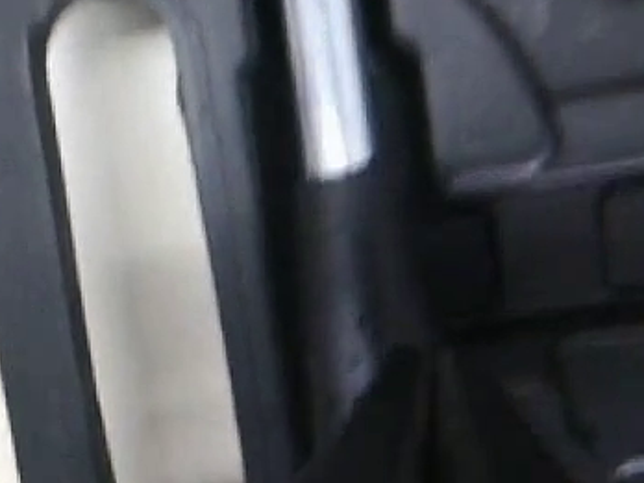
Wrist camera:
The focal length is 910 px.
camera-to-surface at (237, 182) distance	14.3 centimeters.
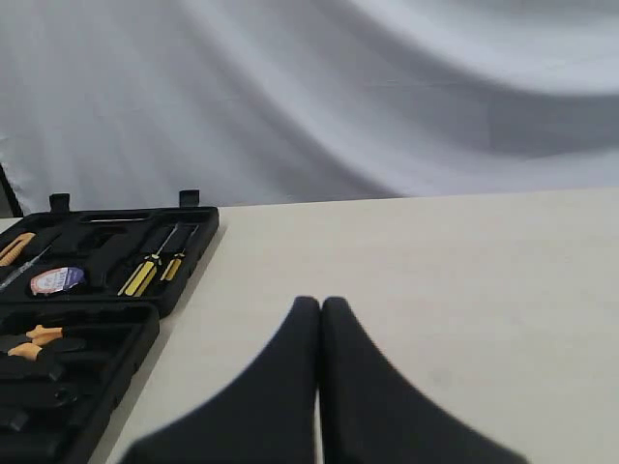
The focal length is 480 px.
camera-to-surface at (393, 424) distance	6.3 centimeters.
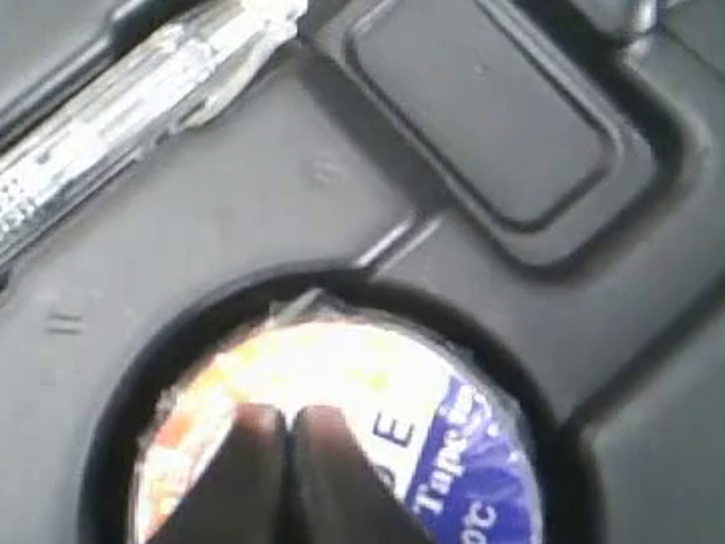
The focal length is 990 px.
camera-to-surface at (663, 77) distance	13.6 centimeters.
